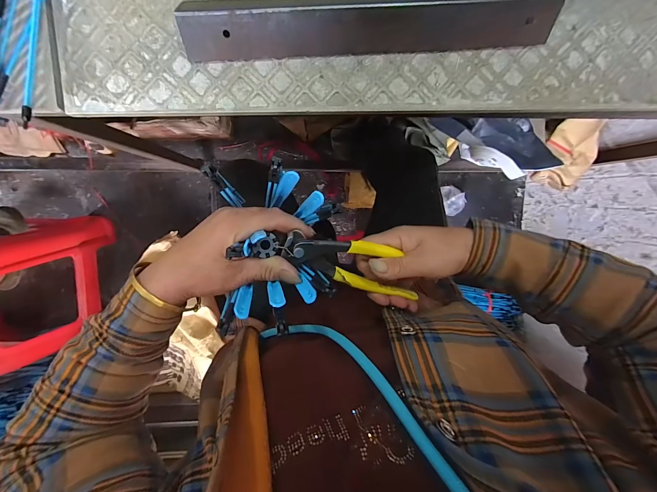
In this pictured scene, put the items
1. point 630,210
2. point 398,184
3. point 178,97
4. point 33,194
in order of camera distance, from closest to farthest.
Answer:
point 178,97
point 398,184
point 630,210
point 33,194

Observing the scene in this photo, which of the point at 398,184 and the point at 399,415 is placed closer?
the point at 399,415

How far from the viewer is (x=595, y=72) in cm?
28.3

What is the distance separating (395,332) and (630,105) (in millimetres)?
308

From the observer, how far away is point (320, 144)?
3.269 ft

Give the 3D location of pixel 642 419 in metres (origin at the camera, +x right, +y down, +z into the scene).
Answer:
(0.207, 0.114, 0.205)

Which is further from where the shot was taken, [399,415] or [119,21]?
[119,21]

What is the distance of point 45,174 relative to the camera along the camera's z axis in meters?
0.97

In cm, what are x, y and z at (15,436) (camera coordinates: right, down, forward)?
(-24.5, 14.9, 23.1)

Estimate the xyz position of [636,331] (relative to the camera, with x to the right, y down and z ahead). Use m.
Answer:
(0.253, 0.070, 0.254)

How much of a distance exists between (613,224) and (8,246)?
150.3 centimetres

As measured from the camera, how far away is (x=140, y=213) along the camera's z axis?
0.98m

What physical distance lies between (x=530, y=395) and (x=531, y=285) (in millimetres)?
118

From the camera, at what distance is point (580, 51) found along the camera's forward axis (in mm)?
280

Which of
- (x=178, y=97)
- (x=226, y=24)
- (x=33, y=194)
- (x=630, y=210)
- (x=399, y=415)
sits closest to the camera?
(x=399, y=415)

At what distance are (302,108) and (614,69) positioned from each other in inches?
11.50

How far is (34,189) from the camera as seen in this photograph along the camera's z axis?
97.6 cm

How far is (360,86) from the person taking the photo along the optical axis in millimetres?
273

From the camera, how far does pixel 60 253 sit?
0.82m

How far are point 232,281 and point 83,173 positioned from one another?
1.05 m

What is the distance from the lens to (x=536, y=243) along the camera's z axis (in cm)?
28.1

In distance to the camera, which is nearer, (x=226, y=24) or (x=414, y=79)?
(x=226, y=24)

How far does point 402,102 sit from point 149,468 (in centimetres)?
37.4
